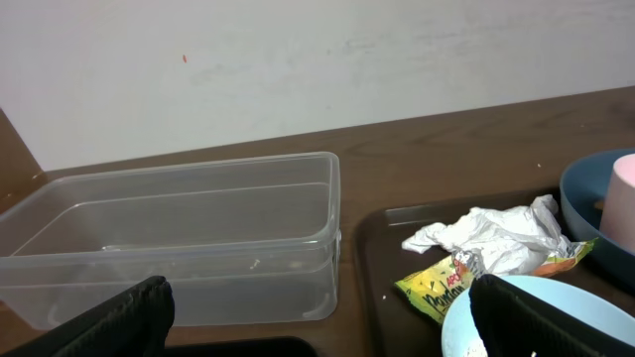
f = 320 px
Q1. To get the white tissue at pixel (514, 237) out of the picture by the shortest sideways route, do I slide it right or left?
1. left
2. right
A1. 2. right

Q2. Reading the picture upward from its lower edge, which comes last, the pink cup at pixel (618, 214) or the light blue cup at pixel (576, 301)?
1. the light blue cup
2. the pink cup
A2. 2. the pink cup

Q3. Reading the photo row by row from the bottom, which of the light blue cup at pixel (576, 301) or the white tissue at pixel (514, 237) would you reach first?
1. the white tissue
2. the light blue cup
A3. 2. the light blue cup

